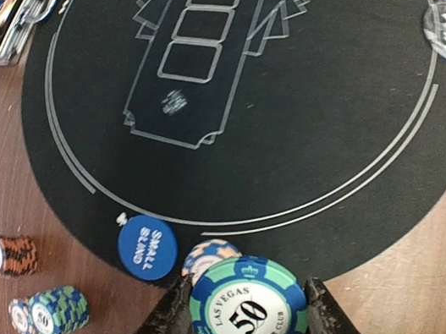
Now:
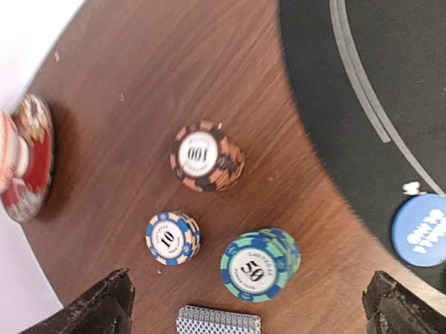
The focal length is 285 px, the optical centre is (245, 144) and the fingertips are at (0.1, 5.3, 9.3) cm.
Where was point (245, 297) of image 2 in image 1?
out of view
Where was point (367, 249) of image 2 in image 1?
[117, 278]
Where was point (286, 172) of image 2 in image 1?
[55, 244]
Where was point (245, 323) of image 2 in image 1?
out of view
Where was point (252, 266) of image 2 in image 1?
[41, 315]
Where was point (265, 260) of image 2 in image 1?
[43, 309]
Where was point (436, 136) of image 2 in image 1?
[125, 167]
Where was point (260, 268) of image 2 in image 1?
[44, 315]
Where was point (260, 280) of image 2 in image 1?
[48, 324]
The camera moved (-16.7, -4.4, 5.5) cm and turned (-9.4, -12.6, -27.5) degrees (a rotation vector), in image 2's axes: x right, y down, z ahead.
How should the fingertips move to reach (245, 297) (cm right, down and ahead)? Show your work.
Same point in image 1: out of view, so can't triangulate
Depth ≈ 15.2 cm
Right of the camera ≈ 0.0 cm
Down from the camera ≈ 9.0 cm
From the fingertips = (right, down, depth) - fingertips = (0.0, 9.0, 15.2) - (0.1, 5.3, 9.3) = (-0.1, 3.7, 5.9) cm
Between the fingers? no
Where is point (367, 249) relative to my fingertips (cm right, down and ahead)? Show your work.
Same point in image 1: (117, 278)
Lens distortion: too large to triangulate
Depth ≈ 16.9 cm
Right of the camera ≈ 8.1 cm
Down from the camera ≈ 6.9 cm
From the fingertips = (right, down, depth) - fingertips = (8.1, 6.9, 16.9) - (0.1, 5.3, 9.3) = (8.0, 1.6, 7.6) cm
Between the fingers? no
